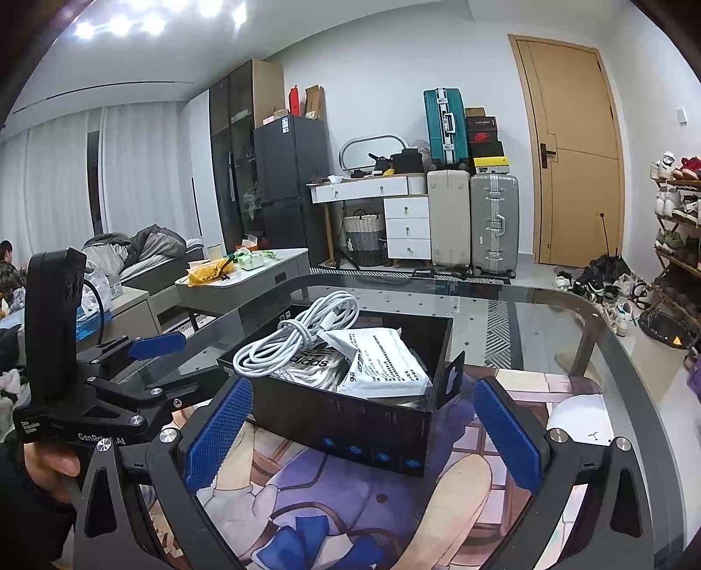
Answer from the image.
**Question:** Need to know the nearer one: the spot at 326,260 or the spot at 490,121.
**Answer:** spot at 490,121

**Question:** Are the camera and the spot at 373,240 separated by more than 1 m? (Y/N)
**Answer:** Y

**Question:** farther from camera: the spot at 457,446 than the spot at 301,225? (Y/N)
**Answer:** N

